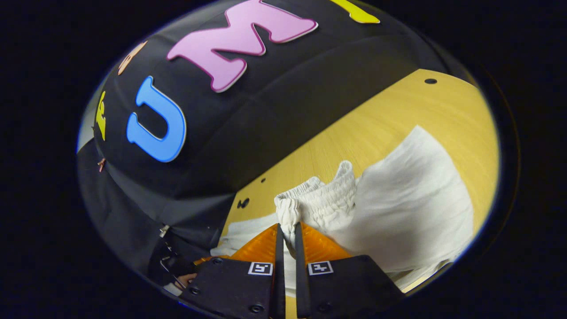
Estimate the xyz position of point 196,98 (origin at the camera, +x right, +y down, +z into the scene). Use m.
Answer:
(-0.291, -0.243, 0.356)

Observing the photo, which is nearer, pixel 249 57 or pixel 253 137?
pixel 249 57

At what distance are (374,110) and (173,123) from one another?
2.156 feet

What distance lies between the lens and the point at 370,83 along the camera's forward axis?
341mm

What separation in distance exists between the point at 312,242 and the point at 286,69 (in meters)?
0.469

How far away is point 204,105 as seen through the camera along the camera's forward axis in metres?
0.382

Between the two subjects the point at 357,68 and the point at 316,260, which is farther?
the point at 357,68

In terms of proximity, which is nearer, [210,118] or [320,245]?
[320,245]

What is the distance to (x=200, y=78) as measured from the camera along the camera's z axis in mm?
316

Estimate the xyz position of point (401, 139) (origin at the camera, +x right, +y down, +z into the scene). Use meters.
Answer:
(0.220, -0.049, 0.196)

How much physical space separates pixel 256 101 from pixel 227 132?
0.153 meters

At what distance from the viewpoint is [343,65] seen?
319mm

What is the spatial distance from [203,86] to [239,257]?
1.627 feet

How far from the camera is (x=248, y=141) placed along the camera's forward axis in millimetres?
481

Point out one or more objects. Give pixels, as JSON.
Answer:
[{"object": "gathered elastic waist", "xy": [316, 199]}]

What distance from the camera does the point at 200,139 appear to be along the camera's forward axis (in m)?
0.453

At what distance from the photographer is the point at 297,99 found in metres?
0.413

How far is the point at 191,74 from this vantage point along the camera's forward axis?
0.295 meters
